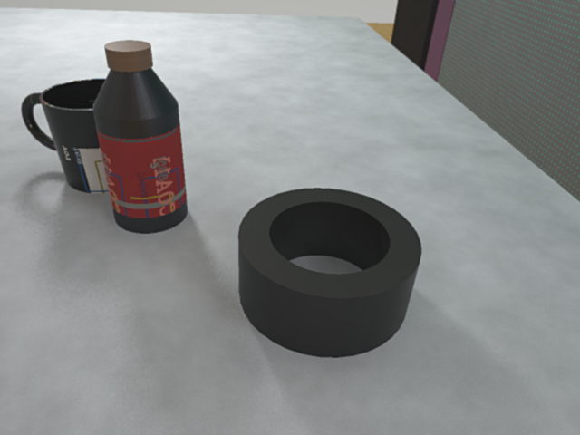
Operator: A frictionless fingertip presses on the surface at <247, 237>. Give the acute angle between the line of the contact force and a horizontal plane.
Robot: roughly 90°
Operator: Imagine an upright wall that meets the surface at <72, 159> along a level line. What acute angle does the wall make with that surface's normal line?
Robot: roughly 87°
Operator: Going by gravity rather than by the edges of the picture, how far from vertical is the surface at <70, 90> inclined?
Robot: roughly 3°
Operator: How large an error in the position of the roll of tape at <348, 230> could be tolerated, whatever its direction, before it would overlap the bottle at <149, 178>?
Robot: roughly 0.076m
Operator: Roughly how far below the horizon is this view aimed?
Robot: roughly 34°
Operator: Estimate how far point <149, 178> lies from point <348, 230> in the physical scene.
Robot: roughly 0.149m
